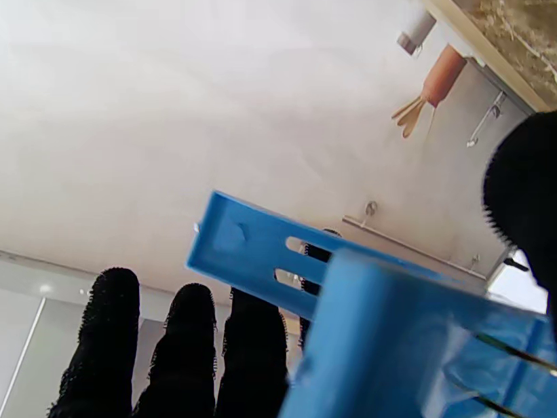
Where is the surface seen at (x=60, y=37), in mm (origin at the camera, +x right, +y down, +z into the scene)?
(-280, -219, 461)

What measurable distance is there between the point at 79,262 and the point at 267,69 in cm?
42.6

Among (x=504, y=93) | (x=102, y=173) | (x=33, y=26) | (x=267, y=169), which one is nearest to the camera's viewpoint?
(x=33, y=26)

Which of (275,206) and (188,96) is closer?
(188,96)

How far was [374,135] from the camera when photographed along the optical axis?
2.356ft

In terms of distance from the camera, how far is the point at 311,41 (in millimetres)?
605

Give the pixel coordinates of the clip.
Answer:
(376, 343)

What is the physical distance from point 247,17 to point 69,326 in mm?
563

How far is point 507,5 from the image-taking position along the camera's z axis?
19.96 inches

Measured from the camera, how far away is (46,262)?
0.55m

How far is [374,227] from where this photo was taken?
0.79 m

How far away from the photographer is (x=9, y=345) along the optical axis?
1.825 feet

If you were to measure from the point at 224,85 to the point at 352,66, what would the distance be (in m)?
0.23

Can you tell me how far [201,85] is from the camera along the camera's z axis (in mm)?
557

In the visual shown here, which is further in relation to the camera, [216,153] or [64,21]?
[216,153]

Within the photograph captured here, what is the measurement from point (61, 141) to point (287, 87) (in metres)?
0.35

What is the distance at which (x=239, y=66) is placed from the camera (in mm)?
571

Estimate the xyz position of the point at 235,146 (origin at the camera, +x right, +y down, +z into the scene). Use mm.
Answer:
(-72, -103, 610)
